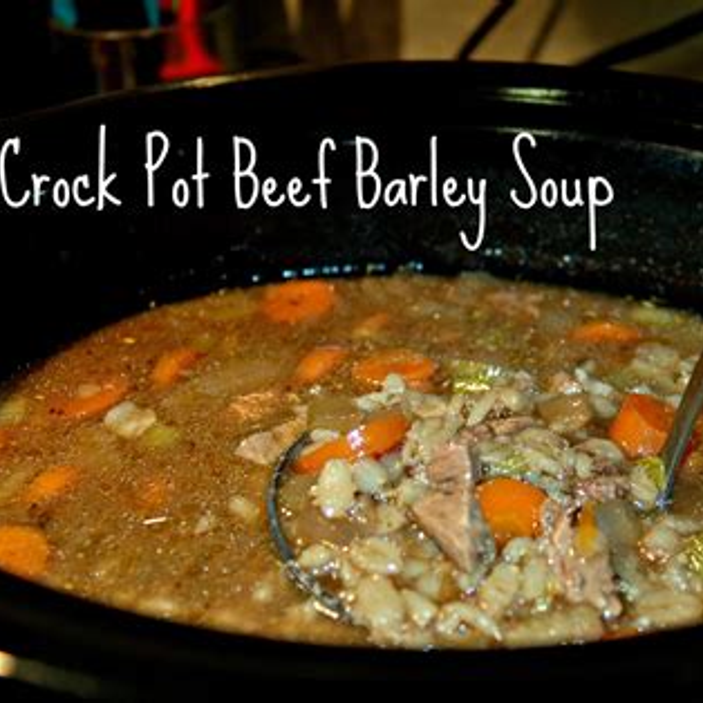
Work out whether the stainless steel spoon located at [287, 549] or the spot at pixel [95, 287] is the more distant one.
The spot at pixel [95, 287]
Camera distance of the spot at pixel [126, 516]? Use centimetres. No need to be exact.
Roughly 56 centimeters
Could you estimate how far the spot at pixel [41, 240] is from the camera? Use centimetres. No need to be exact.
Roughly 63 centimeters
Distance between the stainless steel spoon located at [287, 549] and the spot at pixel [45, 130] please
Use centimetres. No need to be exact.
Roughly 18 centimeters
